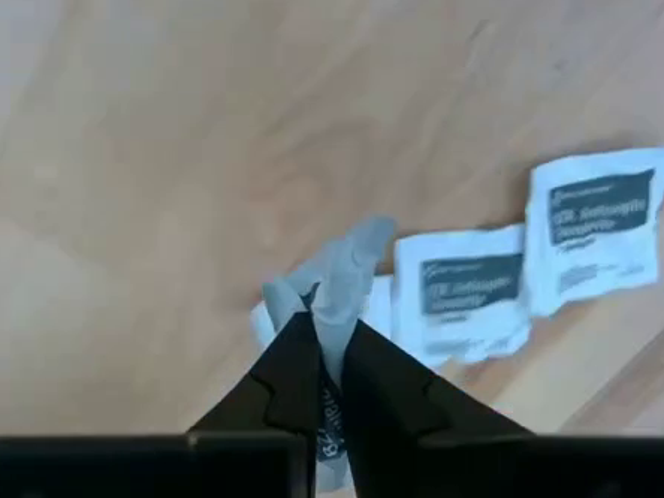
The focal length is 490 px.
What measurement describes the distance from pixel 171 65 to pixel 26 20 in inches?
1.53

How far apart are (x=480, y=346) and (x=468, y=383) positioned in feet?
0.06

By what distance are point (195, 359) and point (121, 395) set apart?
0.03m

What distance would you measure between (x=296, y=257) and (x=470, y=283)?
0.06m

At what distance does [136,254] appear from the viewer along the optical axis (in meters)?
0.15

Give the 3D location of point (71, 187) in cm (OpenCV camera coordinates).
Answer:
(-7.9, -1.9, 13.8)

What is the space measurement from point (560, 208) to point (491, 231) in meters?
0.02

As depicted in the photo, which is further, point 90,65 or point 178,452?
point 90,65

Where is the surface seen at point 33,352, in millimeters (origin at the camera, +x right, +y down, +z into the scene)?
(-103, 36, 157)

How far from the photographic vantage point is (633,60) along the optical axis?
15.6 centimetres

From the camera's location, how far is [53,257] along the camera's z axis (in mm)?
145

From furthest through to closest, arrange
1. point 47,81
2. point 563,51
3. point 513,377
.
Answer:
point 513,377 → point 563,51 → point 47,81

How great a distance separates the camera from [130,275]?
0.501 feet

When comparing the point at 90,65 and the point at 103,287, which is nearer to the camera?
the point at 90,65

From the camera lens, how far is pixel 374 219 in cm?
16.0

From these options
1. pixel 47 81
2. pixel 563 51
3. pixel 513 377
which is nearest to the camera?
pixel 47 81

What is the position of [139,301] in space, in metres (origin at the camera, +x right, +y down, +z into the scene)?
(-0.065, 0.018, 0.157)

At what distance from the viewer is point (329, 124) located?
146mm

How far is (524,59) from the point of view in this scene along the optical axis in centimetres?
14.9

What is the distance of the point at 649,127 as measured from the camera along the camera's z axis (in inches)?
6.54

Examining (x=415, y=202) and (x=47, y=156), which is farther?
(x=415, y=202)

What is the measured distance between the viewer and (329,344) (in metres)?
0.09

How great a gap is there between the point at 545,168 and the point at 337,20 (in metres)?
0.08
